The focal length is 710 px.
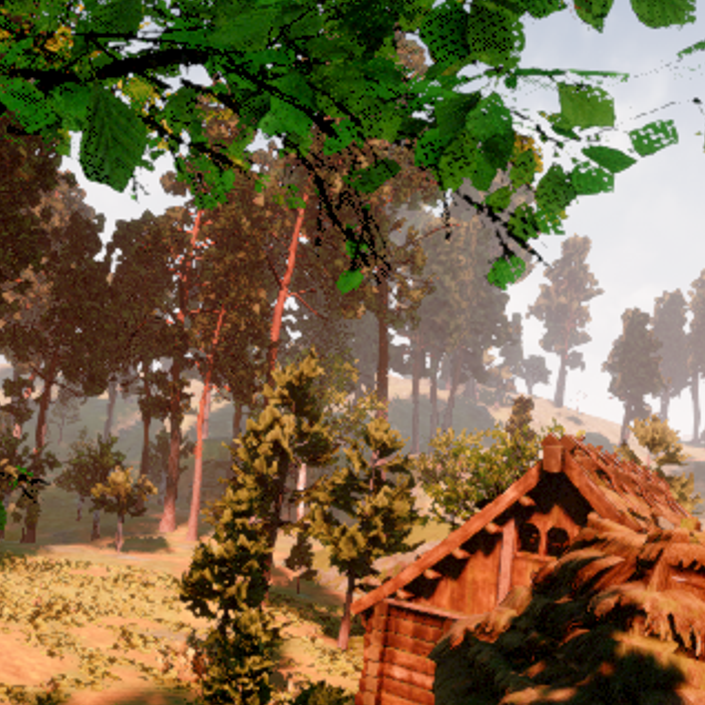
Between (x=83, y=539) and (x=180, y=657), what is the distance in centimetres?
3068

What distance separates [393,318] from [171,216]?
73.0ft

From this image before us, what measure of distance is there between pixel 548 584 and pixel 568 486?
5.14 metres

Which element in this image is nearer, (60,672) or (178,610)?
(60,672)

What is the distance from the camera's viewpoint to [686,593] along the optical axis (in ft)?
29.1

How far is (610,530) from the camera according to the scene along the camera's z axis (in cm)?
1159

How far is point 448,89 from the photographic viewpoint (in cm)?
275

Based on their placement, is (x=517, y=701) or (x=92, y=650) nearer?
(x=517, y=701)

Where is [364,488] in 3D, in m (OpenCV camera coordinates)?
(0.25, 5.54, 28.71)

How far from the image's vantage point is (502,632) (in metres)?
11.2

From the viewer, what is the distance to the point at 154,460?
6258 cm

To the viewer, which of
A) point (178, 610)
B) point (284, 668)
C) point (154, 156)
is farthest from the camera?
point (178, 610)

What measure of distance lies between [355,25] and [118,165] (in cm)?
96

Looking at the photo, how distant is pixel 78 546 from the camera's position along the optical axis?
43694 mm

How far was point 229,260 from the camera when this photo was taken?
54020 millimetres

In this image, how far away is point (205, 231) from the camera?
56001mm

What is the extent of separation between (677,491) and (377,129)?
49790 millimetres

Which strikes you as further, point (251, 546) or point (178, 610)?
point (178, 610)

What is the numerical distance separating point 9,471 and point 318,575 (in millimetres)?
20074

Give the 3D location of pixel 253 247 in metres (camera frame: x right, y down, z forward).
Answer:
(-8.16, -8.11, 55.62)

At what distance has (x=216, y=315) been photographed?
55447mm

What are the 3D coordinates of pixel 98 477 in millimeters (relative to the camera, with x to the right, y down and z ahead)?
(-18452, 9084, 48217)

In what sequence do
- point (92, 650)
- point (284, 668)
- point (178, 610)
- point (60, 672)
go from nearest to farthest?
1. point (60, 672)
2. point (92, 650)
3. point (284, 668)
4. point (178, 610)
